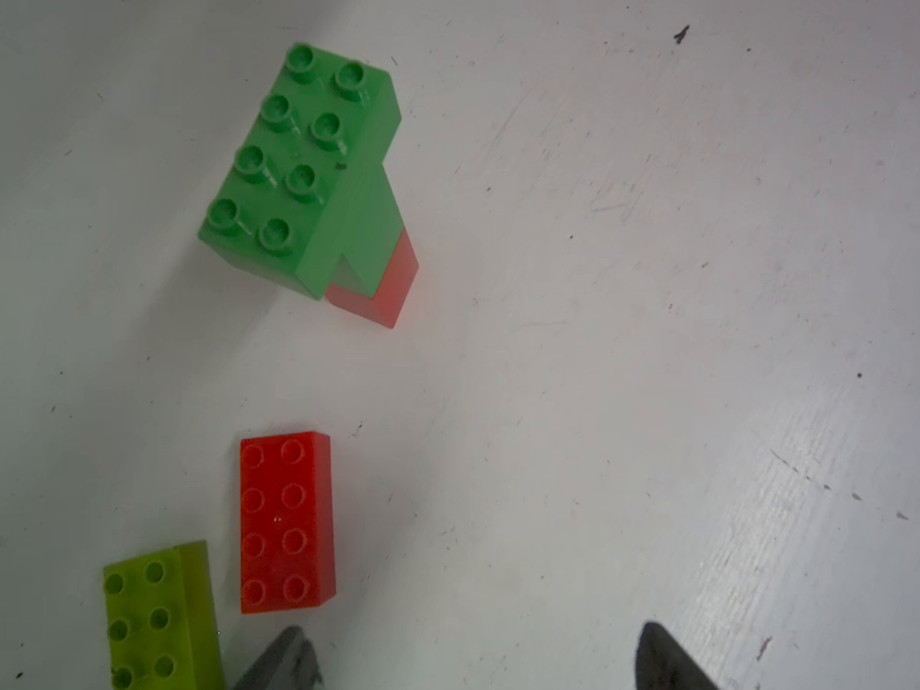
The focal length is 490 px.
Looking at the gripper, is the lime brick at [162, 628] off to its left or its right?
left
remaining gripper advance to the lime brick at [162, 628]? Measure in m. Digits only.
0.063
